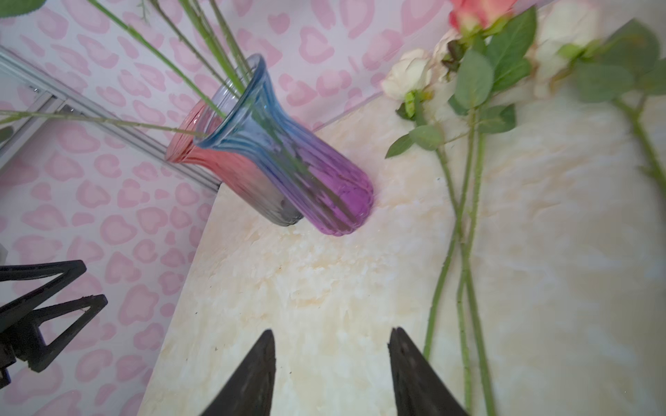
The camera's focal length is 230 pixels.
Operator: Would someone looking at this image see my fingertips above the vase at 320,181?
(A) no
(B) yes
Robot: (A) no
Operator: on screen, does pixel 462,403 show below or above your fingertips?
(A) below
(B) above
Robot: (A) below
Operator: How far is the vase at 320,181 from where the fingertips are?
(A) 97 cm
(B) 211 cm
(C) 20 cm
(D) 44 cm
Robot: (C) 20 cm
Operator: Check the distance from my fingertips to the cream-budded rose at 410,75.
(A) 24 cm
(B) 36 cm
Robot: (B) 36 cm
